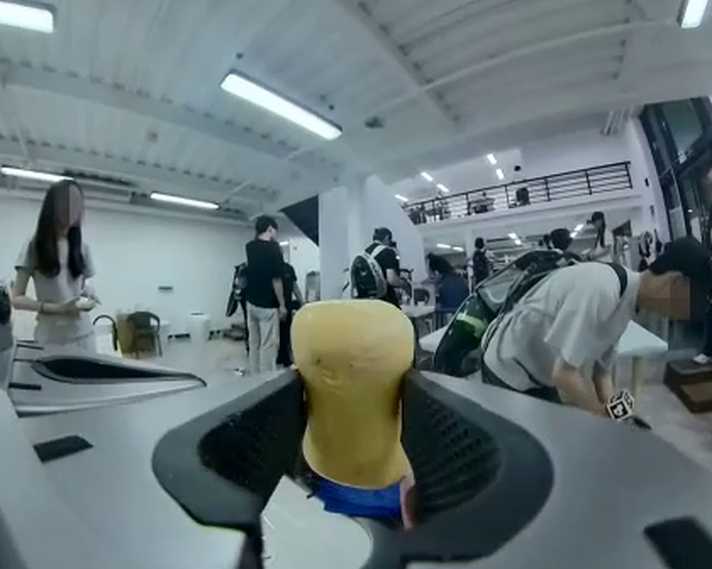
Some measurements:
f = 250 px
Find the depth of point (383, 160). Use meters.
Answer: 3.23
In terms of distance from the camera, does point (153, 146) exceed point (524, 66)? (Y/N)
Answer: Y
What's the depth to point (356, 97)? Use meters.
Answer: 2.18
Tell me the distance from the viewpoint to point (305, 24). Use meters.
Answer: 1.27
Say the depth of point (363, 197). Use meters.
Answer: 3.60
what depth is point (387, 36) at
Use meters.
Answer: 1.41
